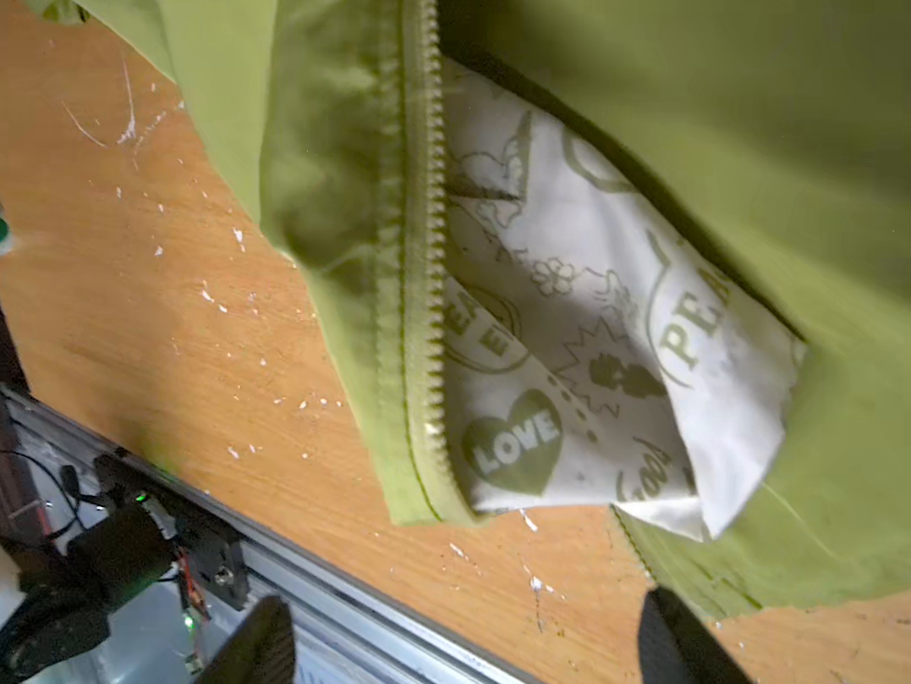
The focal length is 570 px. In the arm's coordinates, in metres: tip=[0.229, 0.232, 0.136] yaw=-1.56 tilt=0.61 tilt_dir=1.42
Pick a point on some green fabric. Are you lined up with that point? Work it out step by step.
Green fabric: at (885, 24)
Going straight down, the gripper lands at: (647, 356)
Error right in the picture ≈ 0.041 m
Error up in the picture ≈ 0.090 m
Picture right, in the arm's axes = (cos(yaw), sin(yaw)) = (cos(-1.56), sin(-1.56)) = (0.011, -1.000)
Picture up, in the arm's axes = (-sin(yaw), cos(yaw)) = (1.000, 0.011)
Move = error right × picture right + error up × picture up = 0.041 × (0.011, -1.000) + 0.090 × (1.000, 0.011) = (0.090, -0.040) m
Target = tip + move = (0.229, 0.232) + (0.090, -0.040) = (0.319, 0.192) m
Distance to move = √(0.090² + (-0.040)²) = 0.098 m
Lined up (within 0.02 m)? 0.098 ≥ 0.02, so no
